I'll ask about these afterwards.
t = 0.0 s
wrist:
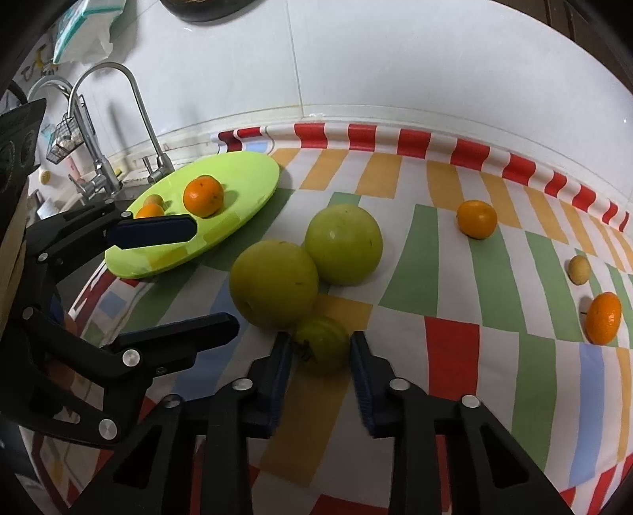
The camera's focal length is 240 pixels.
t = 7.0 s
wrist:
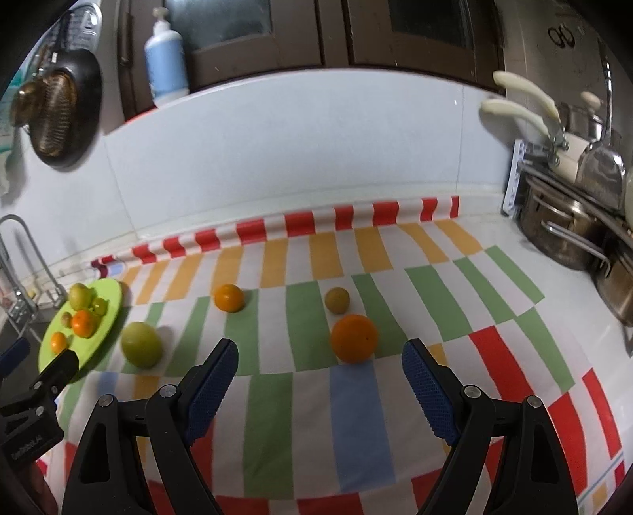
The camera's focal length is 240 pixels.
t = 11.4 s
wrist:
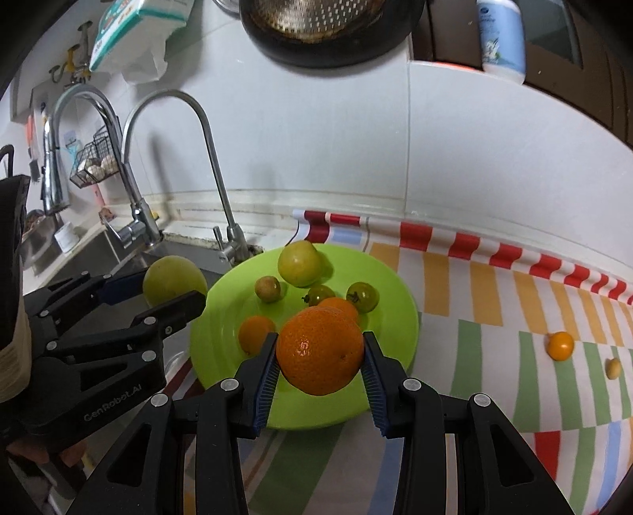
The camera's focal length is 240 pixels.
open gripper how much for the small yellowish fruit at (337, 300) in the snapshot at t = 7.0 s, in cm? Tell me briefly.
The small yellowish fruit at (337, 300) in the snapshot at t = 7.0 s: about 2.6 cm.
